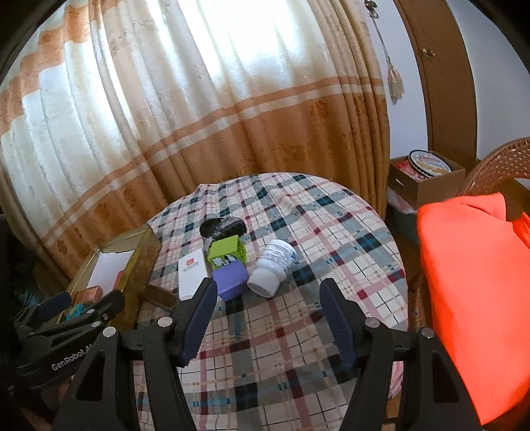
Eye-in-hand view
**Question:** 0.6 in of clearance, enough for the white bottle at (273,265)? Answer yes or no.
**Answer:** no

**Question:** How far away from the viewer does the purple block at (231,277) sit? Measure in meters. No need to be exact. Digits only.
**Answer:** 0.22

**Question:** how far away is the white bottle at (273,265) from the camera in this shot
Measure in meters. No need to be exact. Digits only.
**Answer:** 0.20

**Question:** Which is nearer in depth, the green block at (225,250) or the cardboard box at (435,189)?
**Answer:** green block

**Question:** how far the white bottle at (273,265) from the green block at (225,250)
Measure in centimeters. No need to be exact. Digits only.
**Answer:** 7

